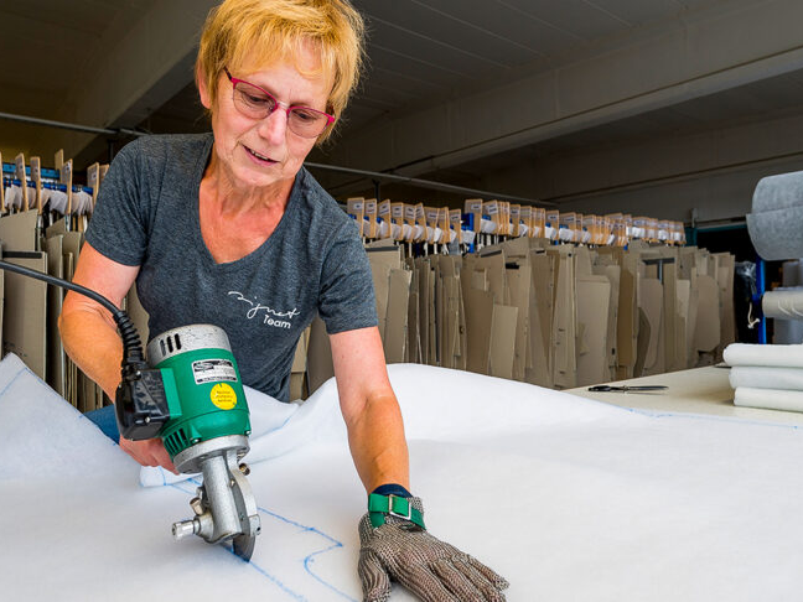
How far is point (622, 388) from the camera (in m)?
1.48
